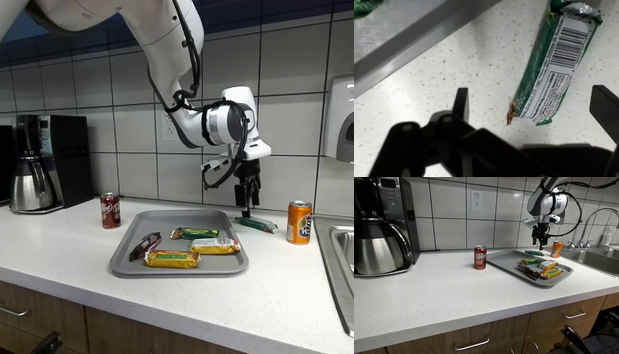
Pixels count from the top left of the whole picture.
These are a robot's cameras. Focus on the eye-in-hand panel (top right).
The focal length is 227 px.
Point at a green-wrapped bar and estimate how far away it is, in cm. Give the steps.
Pixel: (556, 66)
Endpoints: (531, 119), (580, 2)
Size in the image = √((580 − 531)² + (119 − 2)²) = 127 px
Physical size ≈ 11.0 cm
Depth = focal length × physical size ÷ size in the image = 227 × 11.0 ÷ 127 = 19.7 cm
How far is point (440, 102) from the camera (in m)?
0.22
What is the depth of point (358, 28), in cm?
17.4
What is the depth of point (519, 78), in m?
0.22
